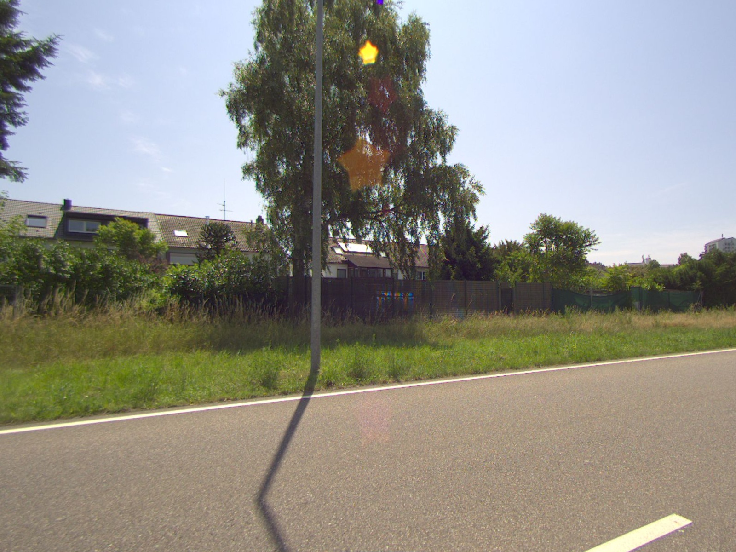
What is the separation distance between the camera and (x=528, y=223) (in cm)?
2668

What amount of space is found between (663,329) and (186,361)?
1543 centimetres

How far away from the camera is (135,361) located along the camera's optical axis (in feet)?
25.5

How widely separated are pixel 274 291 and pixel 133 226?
25610mm

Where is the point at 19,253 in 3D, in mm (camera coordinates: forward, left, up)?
(15389, 11438, 699)

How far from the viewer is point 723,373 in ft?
25.7

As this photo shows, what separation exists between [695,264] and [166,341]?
36250 millimetres

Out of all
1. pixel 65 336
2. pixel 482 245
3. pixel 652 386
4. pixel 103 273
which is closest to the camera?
pixel 652 386

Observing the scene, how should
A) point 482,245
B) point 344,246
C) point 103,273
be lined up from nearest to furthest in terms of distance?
1. point 103,273
2. point 344,246
3. point 482,245

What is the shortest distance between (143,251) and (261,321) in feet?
109

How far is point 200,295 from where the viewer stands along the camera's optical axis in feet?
55.1

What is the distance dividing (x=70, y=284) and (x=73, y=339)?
26.6ft

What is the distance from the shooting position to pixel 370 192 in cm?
2143

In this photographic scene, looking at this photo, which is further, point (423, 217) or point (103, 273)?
point (423, 217)

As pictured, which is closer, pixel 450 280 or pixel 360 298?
pixel 360 298

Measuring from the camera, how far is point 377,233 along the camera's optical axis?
69.2ft

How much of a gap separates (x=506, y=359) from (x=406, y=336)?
3.31m

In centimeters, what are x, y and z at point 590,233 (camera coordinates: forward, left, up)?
(2481, -1244, 227)

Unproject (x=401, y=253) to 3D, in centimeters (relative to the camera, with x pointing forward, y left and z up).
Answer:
(2220, -166, 105)

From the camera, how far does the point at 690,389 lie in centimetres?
646

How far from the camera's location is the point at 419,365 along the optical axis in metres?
7.96

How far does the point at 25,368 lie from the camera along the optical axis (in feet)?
24.4
